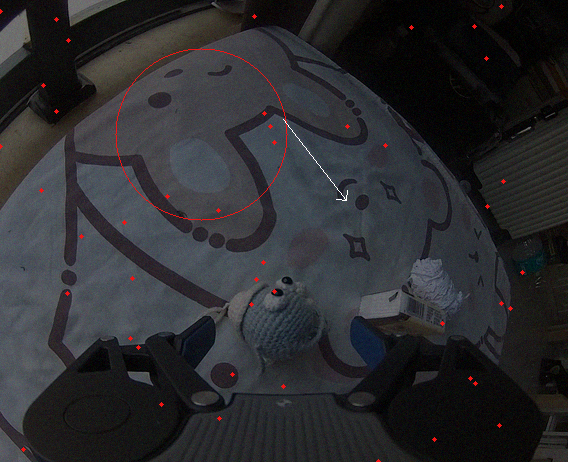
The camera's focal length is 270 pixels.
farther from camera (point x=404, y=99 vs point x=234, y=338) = point x=404, y=99
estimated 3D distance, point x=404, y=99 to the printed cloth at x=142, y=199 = 69 cm
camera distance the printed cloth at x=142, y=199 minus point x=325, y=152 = -8 cm
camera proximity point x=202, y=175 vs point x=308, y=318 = point x=308, y=318
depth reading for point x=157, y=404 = 5 cm
